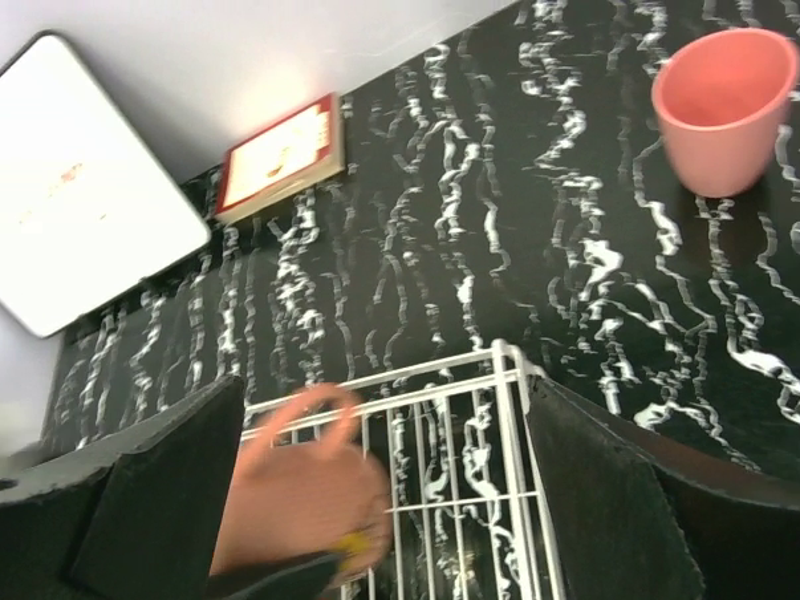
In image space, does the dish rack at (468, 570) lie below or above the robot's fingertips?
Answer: below
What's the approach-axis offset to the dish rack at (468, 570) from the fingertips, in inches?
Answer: 1.4 inches
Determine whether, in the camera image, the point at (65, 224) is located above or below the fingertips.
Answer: above
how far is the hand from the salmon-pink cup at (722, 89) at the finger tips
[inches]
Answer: 14.8 inches
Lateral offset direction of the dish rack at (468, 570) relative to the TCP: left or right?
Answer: right
